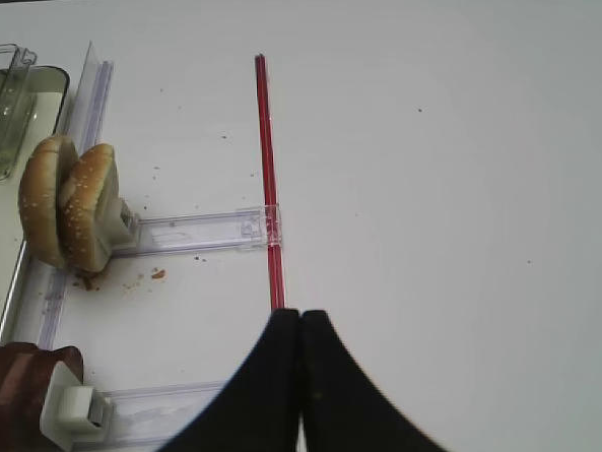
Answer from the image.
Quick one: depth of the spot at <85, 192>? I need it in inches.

11.7 inches

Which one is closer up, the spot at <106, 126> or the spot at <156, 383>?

the spot at <156, 383>

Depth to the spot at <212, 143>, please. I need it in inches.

16.7 inches

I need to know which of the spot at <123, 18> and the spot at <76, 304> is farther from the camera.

the spot at <123, 18>

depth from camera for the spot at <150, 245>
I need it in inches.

14.5 inches

